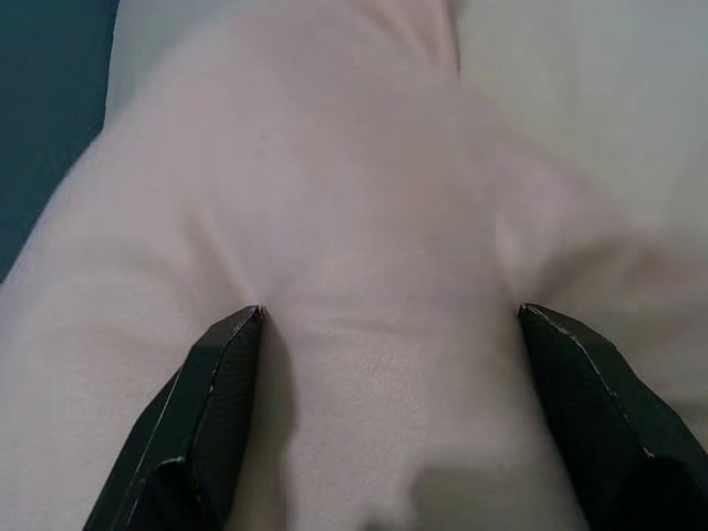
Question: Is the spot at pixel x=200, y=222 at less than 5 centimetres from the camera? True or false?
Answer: False

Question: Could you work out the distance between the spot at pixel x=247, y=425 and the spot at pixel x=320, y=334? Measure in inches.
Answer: Around 0.9 inches

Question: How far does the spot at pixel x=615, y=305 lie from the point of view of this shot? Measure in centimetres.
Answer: Around 10.5 centimetres

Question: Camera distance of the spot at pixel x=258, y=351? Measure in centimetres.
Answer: Around 10.0 centimetres

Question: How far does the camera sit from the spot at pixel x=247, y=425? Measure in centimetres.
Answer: Around 9.2 centimetres

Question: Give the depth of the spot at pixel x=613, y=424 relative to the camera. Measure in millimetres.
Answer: Around 73 millimetres

